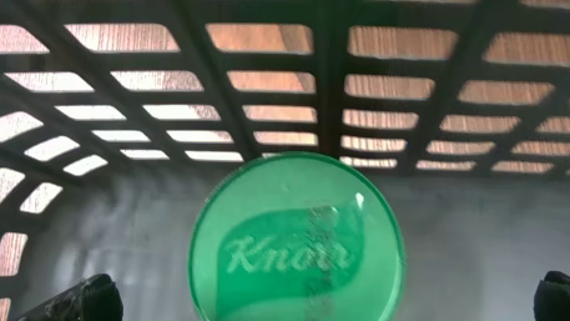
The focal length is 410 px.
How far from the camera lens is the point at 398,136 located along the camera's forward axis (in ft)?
0.506

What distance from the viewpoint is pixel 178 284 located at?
208 mm

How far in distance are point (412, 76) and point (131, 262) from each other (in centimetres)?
16.8

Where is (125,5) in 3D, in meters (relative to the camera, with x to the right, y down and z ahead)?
(-0.037, -0.036, 0.099)

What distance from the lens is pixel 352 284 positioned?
115 millimetres

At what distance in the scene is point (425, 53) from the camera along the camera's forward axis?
10.3cm

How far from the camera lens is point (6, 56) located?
12.4 cm

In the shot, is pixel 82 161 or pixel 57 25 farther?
pixel 82 161

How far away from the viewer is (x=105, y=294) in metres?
0.092

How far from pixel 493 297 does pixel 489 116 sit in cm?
10.4

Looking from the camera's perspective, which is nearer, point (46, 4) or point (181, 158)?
point (46, 4)

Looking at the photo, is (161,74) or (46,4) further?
(161,74)

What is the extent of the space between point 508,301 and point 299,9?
0.174 meters

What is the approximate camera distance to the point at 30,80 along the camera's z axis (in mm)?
137

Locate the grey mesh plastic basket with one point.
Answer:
(328,90)

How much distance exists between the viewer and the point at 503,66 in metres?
0.104

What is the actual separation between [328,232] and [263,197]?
22 mm

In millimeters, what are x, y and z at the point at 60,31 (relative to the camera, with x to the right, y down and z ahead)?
(-58, -33, 111)
